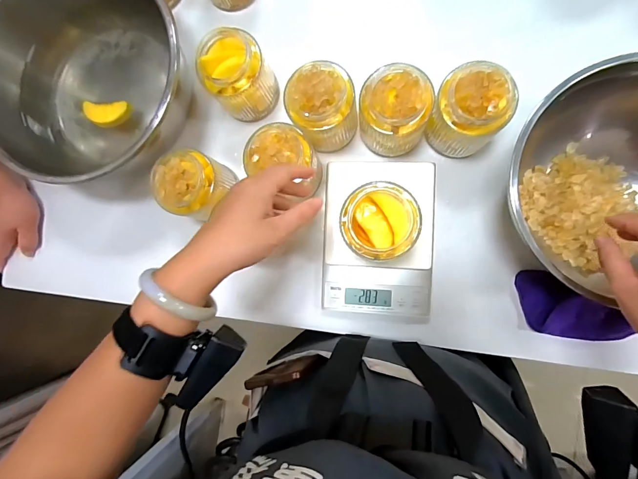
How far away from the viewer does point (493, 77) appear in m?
0.381

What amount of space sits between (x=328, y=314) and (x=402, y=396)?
190 millimetres

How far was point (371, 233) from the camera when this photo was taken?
1.228 ft

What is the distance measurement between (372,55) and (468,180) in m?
0.296

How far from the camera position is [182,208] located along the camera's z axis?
17.22 inches

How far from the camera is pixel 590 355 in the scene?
452mm

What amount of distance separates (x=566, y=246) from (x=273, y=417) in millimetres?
414

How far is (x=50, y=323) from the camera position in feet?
4.050

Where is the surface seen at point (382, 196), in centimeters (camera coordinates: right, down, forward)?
(6.7, -4.5, 36.6)

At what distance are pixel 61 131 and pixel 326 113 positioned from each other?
42.2 centimetres

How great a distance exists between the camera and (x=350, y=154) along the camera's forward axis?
0.505m

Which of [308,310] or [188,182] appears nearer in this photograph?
[188,182]

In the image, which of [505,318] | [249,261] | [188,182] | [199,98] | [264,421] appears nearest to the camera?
[249,261]

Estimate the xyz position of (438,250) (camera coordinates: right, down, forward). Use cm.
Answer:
(17.1, 1.6, 49.6)

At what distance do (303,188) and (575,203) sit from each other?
34.9 cm

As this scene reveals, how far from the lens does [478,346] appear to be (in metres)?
0.482

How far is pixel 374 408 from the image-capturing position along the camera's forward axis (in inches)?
12.40

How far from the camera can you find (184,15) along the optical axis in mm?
542

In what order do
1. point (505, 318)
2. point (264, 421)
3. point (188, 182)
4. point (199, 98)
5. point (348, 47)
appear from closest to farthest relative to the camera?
point (264, 421) < point (188, 182) < point (505, 318) < point (199, 98) < point (348, 47)

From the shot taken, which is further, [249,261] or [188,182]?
[188,182]

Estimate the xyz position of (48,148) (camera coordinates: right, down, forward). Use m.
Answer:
(-0.400, -0.134, 0.513)

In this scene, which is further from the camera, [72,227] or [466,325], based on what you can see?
[72,227]

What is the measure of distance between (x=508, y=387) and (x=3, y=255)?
2.586ft
